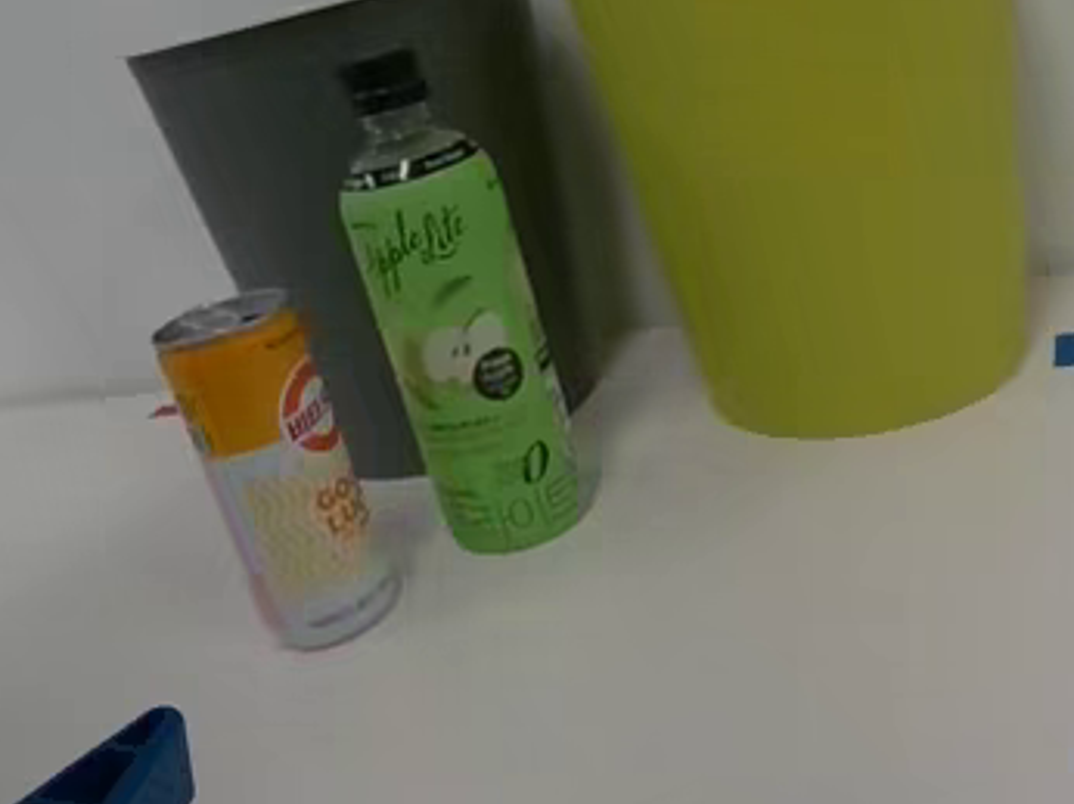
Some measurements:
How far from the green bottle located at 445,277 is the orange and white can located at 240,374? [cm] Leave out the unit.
8.4

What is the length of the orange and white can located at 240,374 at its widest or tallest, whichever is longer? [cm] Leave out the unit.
13.8

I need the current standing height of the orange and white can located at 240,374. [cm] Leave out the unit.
13.2

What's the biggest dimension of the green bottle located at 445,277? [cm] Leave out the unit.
20.4

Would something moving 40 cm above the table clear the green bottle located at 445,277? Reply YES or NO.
YES

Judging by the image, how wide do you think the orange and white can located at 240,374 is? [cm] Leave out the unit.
5.0

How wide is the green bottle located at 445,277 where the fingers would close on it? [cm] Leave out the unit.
6.1

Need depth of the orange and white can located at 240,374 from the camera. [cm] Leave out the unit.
43.3

